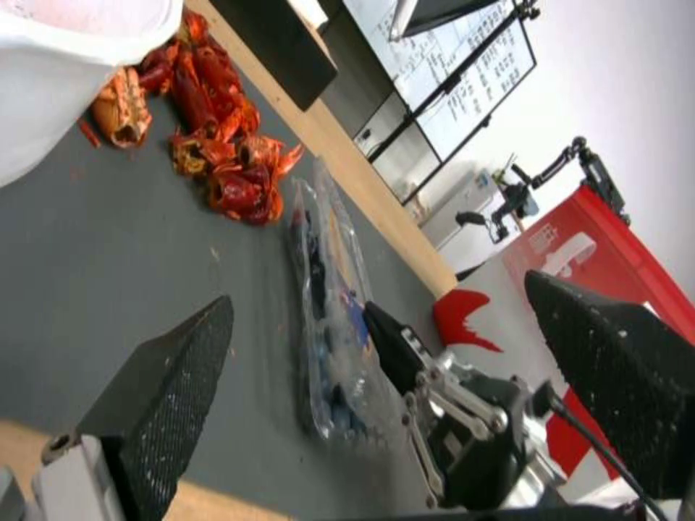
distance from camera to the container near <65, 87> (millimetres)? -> Close to 134 mm.
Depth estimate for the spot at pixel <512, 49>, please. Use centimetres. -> It's roughly 260.8 cm from the lens.
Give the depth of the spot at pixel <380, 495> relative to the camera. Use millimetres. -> I'd estimate 293 mm.
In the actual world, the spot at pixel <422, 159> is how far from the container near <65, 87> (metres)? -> That's roughly 3.211 m.
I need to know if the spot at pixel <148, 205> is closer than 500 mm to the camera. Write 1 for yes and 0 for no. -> 1
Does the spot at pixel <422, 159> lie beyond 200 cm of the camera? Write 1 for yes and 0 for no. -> 1
